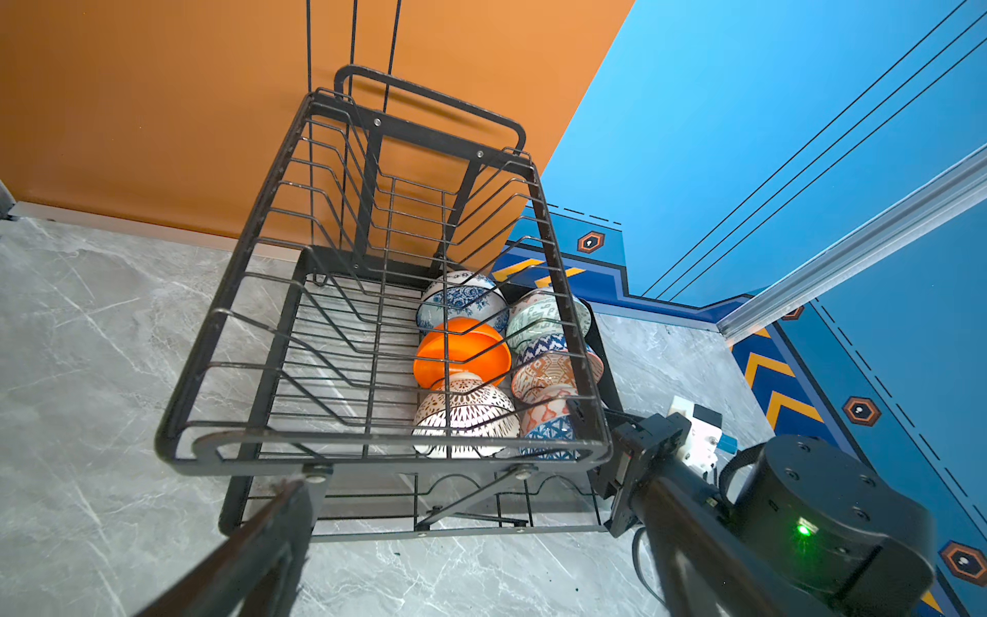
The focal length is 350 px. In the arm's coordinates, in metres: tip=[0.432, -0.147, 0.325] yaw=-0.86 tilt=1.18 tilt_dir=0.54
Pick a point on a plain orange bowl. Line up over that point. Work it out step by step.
Plain orange bowl: at (468, 343)
Where the gripper would land: (354, 574)
Offset right in the image ≈ 0.073 m
Offset up in the image ≈ 0.194 m
Image right, in the arm's axes = (cos(yaw), sin(yaw)) = (cos(-0.86), sin(-0.86)) = (0.652, -0.758)
Image up, in the arm's axes = (-sin(yaw), cos(yaw)) = (0.758, 0.652)
Move = offset right * image right + offset up * image up = 0.073 * (0.652, -0.758) + 0.194 * (0.758, 0.652) = (0.195, 0.071) m
Goal = tip + move = (0.432, -0.147) + (0.195, 0.071) = (0.627, -0.076) m
Distance to move = sqrt(0.195^2 + 0.071^2) = 0.208 m
Lined up before the move (within 0.02 m)? 0.208 >= 0.02, so no
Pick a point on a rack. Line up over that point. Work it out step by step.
Rack: at (296, 350)
Where the gripper would land: (354, 574)
Offset right in the image ≈ -0.109 m
Offset up in the image ≈ 0.200 m
Image right, in the arm's axes = (cos(yaw), sin(yaw)) = (cos(-0.86), sin(-0.86)) = (0.652, -0.758)
Image up, in the arm's axes = (-sin(yaw), cos(yaw)) = (0.758, 0.652)
Move = offset right * image right + offset up * image up = -0.109 * (0.652, -0.758) + 0.200 * (0.758, 0.652) = (0.081, 0.213) m
Goal = tip + move = (0.432, -0.147) + (0.081, 0.213) = (0.513, 0.066) m
Distance to move = sqrt(0.081^2 + 0.213^2) = 0.228 m
Lined up before the move (within 0.02 m)? 0.228 >= 0.02, so no
